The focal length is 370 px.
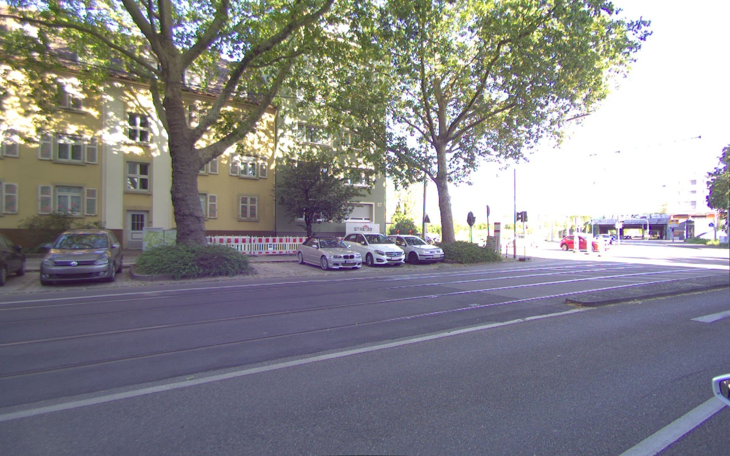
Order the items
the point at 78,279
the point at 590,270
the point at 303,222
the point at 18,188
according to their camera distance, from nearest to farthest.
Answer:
the point at 78,279 < the point at 590,270 < the point at 18,188 < the point at 303,222

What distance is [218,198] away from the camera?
2592 cm

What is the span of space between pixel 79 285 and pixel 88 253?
931 mm

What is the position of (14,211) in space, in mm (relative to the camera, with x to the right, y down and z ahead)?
(-19081, -1027, 20209)

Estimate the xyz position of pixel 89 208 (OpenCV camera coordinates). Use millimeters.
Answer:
(-16306, -1267, 21957)

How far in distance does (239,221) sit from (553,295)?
2266 cm

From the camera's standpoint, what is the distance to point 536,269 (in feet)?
47.9

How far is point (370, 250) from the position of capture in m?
17.7

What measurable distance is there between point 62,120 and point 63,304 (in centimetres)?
1981

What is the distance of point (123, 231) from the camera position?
74.8 feet

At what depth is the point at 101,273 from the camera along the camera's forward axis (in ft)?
36.8

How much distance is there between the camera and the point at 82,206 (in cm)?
2179

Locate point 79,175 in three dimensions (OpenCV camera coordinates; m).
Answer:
(-16.75, -3.06, 21.75)

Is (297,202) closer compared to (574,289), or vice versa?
(574,289)

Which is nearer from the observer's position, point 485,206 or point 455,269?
point 455,269

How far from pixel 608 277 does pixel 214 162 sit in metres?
23.5

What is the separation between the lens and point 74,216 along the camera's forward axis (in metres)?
21.5

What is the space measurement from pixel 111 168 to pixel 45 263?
46.6 ft

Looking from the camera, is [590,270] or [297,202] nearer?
[590,270]

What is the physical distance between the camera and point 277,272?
46.3 ft

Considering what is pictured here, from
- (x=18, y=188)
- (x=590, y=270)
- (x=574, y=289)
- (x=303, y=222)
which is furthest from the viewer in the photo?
(x=303, y=222)

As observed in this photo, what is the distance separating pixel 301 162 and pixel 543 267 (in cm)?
1494

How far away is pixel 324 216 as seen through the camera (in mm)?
27696
